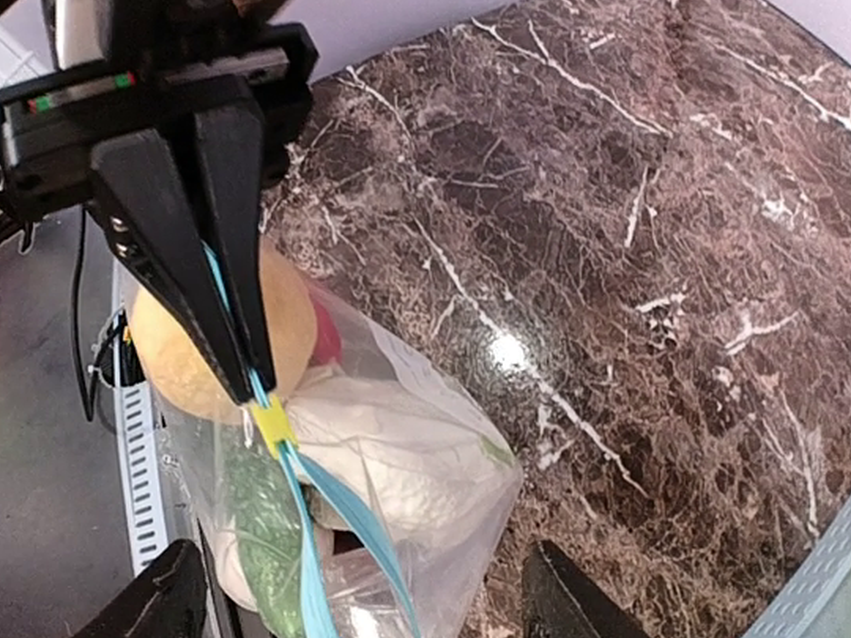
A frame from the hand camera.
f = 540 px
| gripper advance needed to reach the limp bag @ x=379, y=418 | 4 in. |
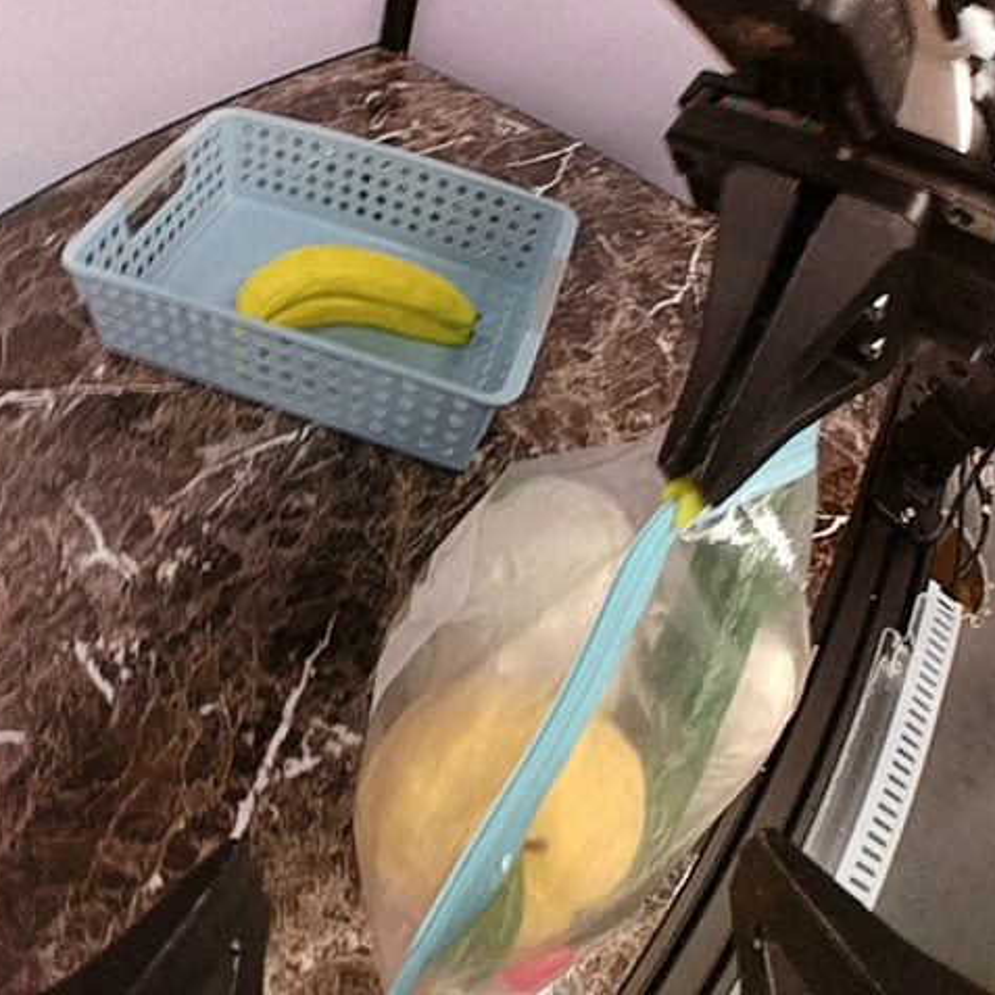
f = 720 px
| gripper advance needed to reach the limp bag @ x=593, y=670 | 2 in. |
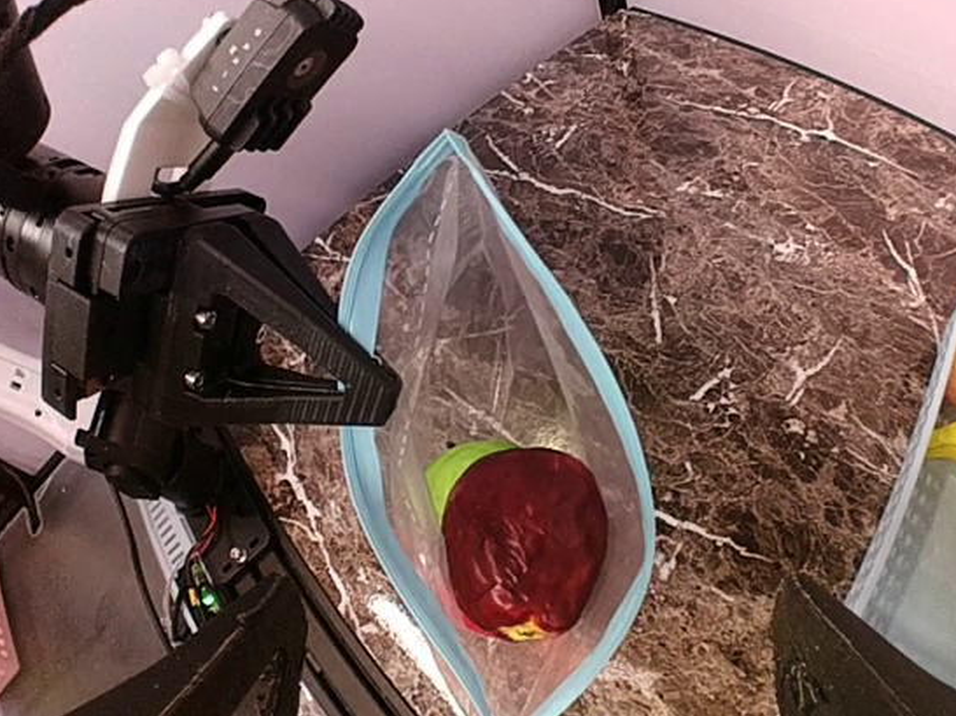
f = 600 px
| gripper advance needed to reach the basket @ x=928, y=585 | 5 in. |
